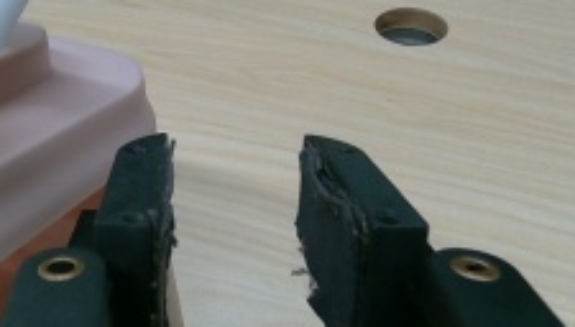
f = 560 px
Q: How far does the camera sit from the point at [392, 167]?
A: 318 mm.
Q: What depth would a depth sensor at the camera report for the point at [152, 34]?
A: 407 mm.
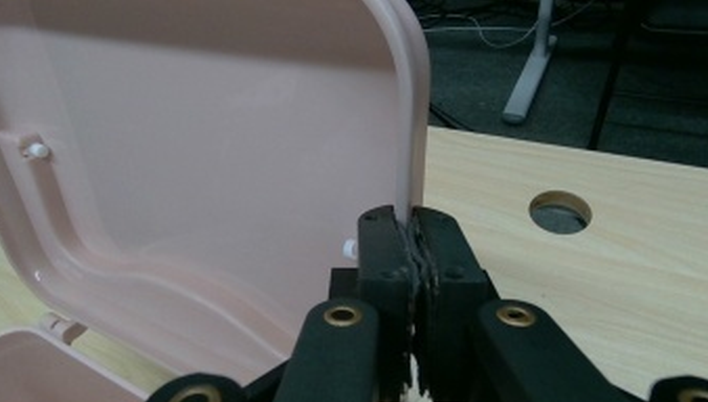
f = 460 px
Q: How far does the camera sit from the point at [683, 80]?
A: 1369 mm.
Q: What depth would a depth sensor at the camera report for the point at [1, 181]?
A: 229 mm.
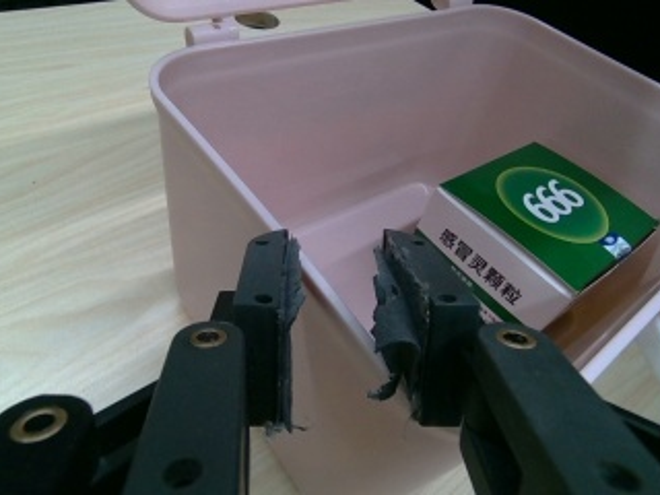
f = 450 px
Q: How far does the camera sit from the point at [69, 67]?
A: 354 mm.
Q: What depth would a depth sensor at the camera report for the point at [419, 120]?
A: 284 mm.
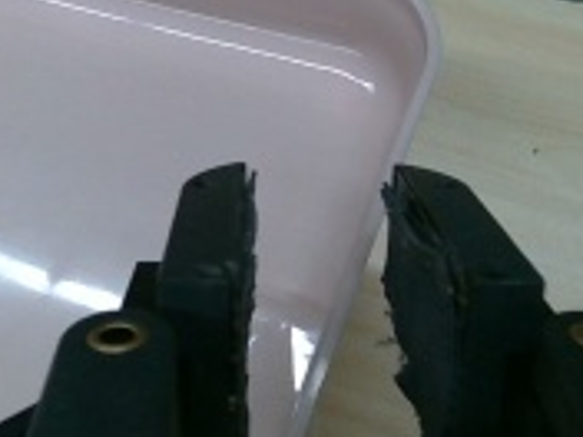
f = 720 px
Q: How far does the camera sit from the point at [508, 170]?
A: 234 mm.
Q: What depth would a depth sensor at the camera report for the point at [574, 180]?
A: 231 mm.
